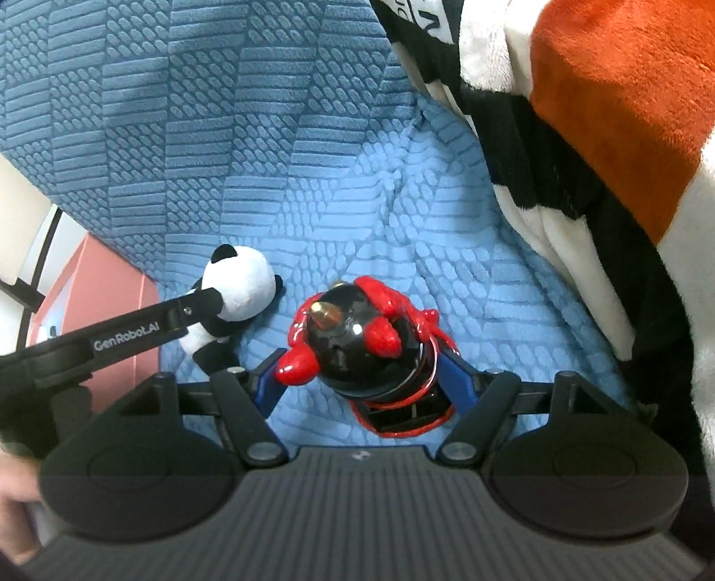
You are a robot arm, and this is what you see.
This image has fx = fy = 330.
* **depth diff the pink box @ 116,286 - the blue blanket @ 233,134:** 0.046 metres
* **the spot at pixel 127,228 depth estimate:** 0.276 metres
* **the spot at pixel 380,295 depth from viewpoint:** 0.128 metres
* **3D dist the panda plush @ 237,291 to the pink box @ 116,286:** 0.193 metres
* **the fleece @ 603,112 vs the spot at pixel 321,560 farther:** the fleece @ 603,112
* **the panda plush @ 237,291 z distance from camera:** 0.208 metres
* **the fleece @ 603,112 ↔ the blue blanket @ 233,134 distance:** 0.253 metres
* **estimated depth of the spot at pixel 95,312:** 0.245 metres
